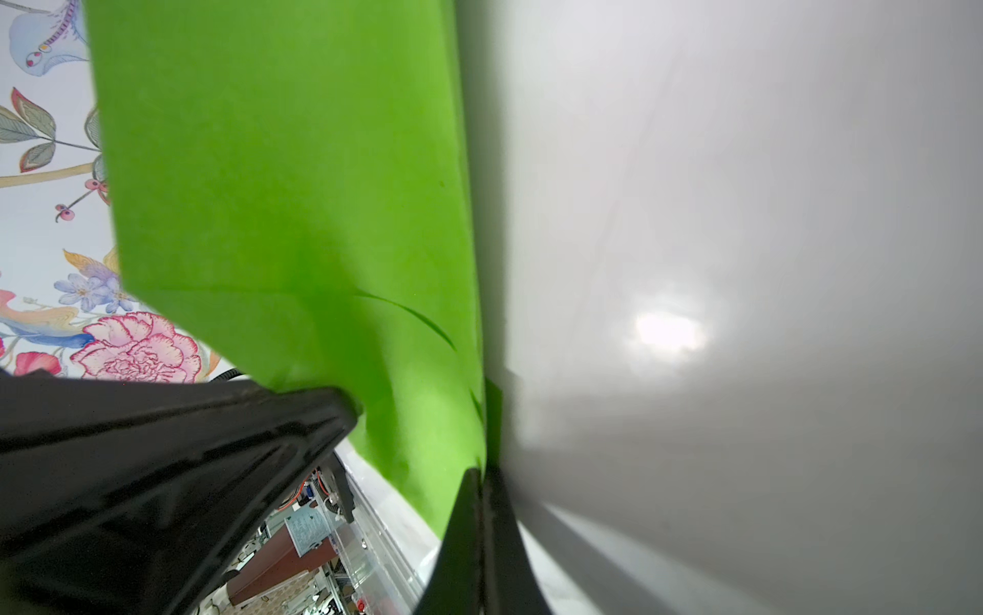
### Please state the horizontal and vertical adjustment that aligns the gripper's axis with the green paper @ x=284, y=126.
Left by 1.4 inches, up by 3.3 inches

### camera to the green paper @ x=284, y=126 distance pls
Approx. 2.6 inches

